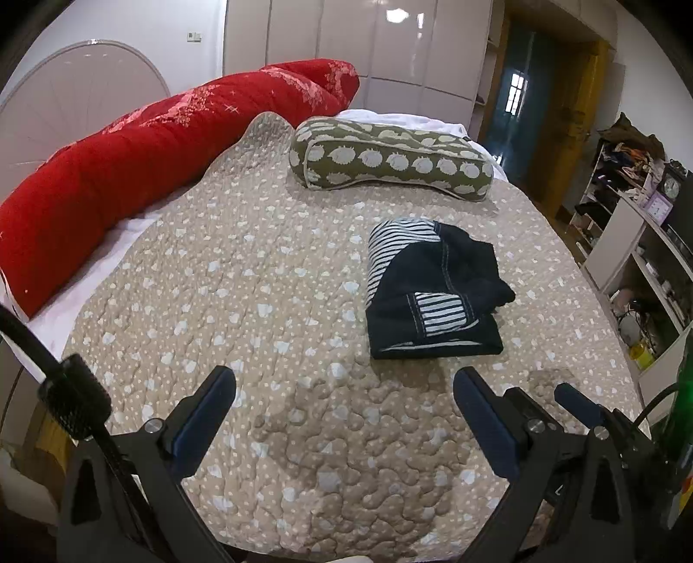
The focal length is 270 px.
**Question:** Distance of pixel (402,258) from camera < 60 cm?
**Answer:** Yes.

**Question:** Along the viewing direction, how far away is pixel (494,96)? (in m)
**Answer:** In this image, the depth of pixel (494,96) is roughly 1.822 m.

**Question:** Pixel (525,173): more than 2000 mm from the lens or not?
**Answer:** Yes.

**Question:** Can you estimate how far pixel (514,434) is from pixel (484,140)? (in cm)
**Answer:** A straight line from pixel (484,140) to pixel (514,434) would be 312.4 cm long.

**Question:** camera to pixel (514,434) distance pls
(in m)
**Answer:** The estimated depth of pixel (514,434) from the camera is 0.060 m.

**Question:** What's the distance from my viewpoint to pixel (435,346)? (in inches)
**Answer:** Seen from the camera, pixel (435,346) lies at a depth of 9.3 in.

